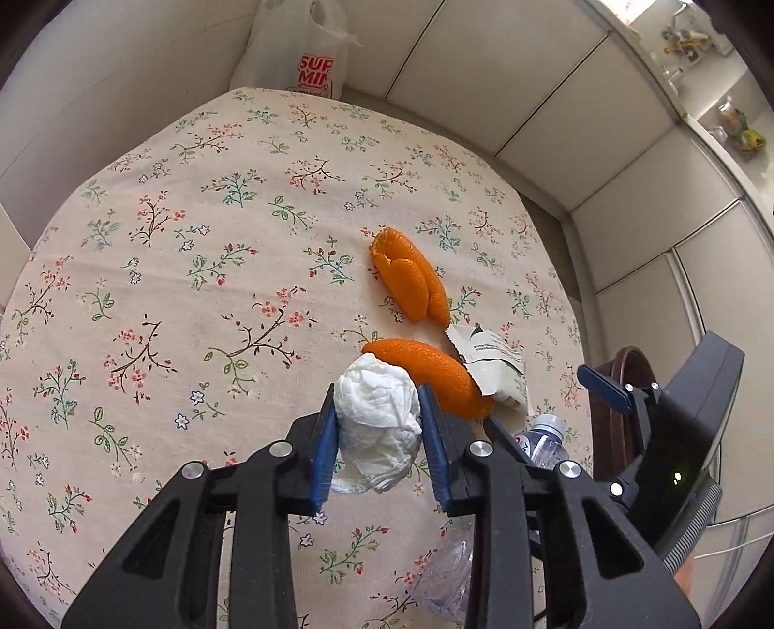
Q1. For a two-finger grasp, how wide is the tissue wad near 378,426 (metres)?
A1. Somewhere near 0.028 metres.

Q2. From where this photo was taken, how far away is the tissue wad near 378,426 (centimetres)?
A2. Estimated at 9.4 centimetres.

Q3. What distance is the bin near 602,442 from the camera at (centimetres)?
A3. That's 28.3 centimetres.

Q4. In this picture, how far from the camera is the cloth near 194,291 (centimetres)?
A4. 17.4 centimetres from the camera.

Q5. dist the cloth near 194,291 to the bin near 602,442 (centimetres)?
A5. Roughly 46.3 centimetres.

